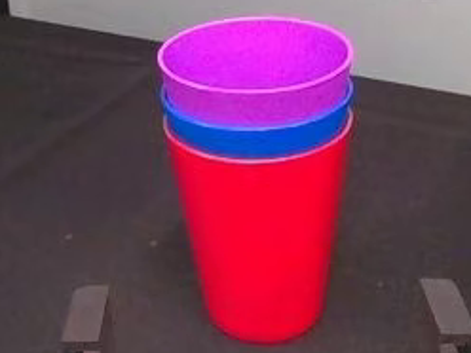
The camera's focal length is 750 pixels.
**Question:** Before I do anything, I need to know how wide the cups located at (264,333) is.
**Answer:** 5.3cm

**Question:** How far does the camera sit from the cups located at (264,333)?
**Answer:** 26.5cm

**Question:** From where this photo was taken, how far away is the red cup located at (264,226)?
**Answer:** 23.8cm

